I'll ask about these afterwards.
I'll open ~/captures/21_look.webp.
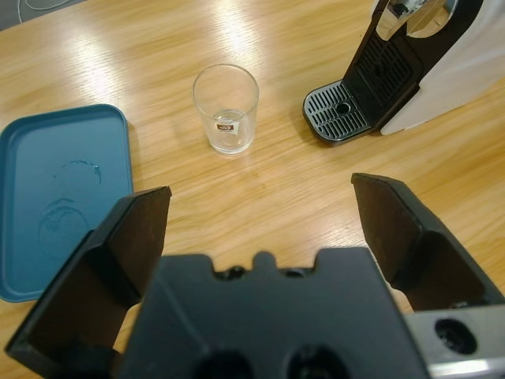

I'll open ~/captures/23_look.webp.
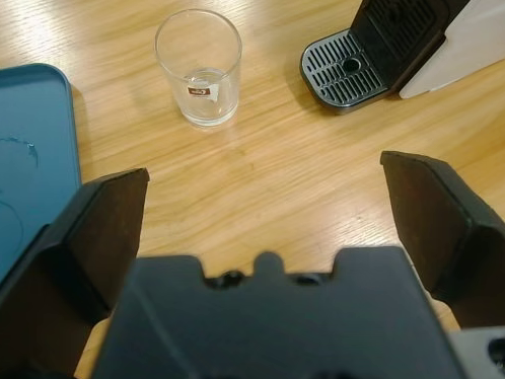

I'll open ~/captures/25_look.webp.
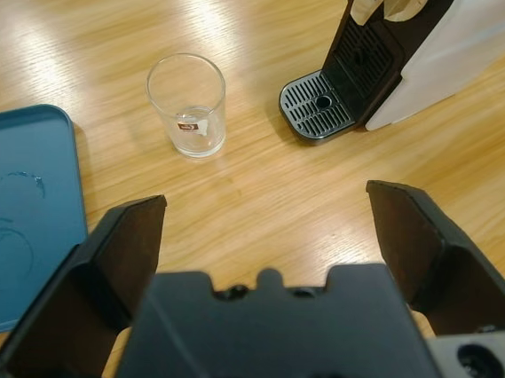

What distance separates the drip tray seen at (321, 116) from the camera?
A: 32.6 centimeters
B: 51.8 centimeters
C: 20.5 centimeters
A: 32.6 centimeters

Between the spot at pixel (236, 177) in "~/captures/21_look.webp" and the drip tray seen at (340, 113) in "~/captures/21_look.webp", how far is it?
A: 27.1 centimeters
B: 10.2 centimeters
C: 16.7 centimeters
C: 16.7 centimeters

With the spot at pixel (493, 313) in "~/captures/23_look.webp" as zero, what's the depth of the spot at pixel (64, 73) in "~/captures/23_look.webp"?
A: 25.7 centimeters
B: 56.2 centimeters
A: 25.7 centimeters

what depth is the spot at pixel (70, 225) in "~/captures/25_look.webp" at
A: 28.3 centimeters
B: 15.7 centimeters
A: 28.3 centimeters

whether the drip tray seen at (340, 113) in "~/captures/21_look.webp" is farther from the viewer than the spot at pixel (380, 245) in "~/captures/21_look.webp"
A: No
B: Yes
B: Yes

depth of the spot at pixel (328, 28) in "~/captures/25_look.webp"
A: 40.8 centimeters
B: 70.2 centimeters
A: 40.8 centimeters

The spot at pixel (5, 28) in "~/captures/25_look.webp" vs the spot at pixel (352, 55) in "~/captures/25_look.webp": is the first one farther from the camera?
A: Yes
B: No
A: Yes

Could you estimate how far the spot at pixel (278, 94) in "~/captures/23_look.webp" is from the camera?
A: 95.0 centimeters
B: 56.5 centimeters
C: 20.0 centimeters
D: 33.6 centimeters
D: 33.6 centimeters

